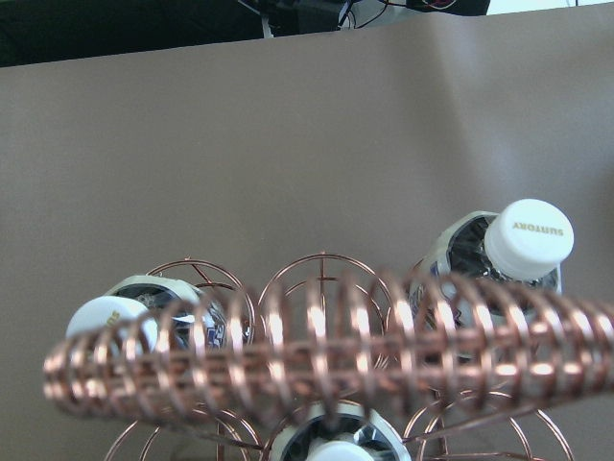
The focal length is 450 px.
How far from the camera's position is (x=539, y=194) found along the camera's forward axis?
425 mm

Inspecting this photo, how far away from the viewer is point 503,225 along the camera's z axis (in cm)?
18.7

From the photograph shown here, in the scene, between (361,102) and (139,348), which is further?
(361,102)

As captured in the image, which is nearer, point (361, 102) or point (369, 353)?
point (369, 353)

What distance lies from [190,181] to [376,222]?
7.30 inches

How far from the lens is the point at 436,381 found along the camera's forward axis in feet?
0.43

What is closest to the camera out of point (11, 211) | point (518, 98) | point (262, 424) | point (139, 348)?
point (139, 348)

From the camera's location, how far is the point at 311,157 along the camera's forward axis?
0.45 metres

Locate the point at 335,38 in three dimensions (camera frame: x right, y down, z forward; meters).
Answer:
(0.031, -0.217, 0.499)

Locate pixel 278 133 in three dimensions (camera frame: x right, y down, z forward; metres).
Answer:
(-0.029, -0.101, 0.457)

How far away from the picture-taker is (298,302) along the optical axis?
1.292ft

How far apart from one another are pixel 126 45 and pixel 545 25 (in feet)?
1.58

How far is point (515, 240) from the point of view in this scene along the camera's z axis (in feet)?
0.60

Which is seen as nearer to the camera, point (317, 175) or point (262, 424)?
point (262, 424)

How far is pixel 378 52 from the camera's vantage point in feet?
1.61

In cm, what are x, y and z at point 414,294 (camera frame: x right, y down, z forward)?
(6.4, 3.7, 26.7)

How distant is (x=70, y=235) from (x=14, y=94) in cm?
19.0

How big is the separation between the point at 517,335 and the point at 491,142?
35.1cm

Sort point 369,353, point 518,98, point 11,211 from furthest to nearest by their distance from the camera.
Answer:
1. point 518,98
2. point 11,211
3. point 369,353

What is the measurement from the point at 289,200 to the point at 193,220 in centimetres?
9.3

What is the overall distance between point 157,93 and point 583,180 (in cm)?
44.1

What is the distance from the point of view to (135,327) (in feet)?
0.54

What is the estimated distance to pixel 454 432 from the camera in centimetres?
34.5
